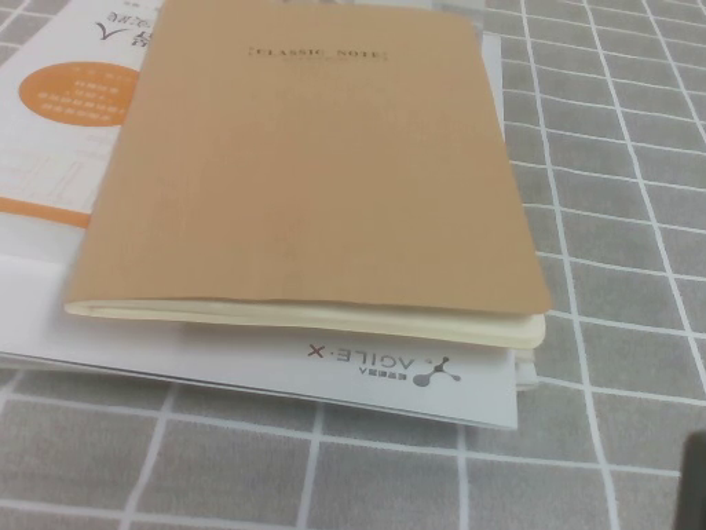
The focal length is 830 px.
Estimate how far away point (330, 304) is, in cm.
24.4
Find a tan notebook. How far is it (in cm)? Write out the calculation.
Location: (310, 165)
Endpoints: (114, 149), (516, 187)
Size in pixels = sqrt((516 - 114)**2 + (187 - 149)**2) = 404 px
Actual size ~ 13.9 cm
Distance = focal length * actual size / size in pixels = 830 * 13.9 / 404 = 28.6 cm
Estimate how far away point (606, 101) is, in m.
0.488
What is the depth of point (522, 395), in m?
0.297
